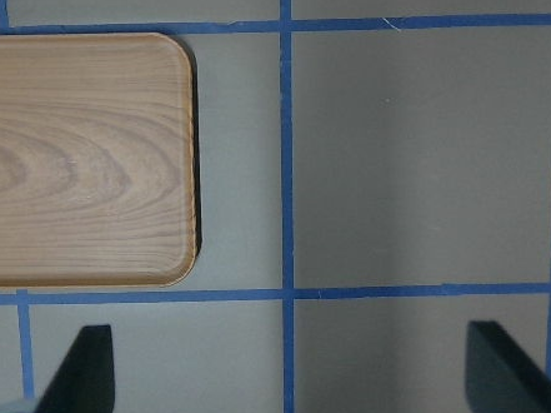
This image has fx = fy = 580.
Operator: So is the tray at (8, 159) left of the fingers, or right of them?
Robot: left
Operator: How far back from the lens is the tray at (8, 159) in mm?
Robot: 512 millimetres
